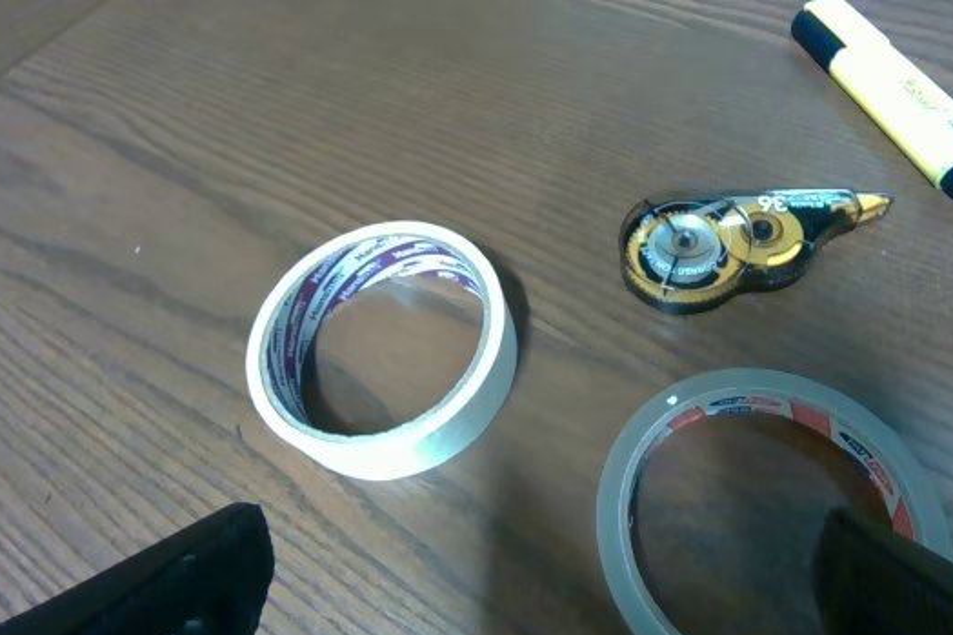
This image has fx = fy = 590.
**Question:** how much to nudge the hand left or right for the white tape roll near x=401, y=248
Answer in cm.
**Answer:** Left 5.2 centimetres.

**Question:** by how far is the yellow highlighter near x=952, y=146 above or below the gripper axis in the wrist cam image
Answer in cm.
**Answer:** Up 3.7 centimetres.

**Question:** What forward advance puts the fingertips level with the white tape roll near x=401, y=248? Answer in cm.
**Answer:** About 14.6 centimetres.

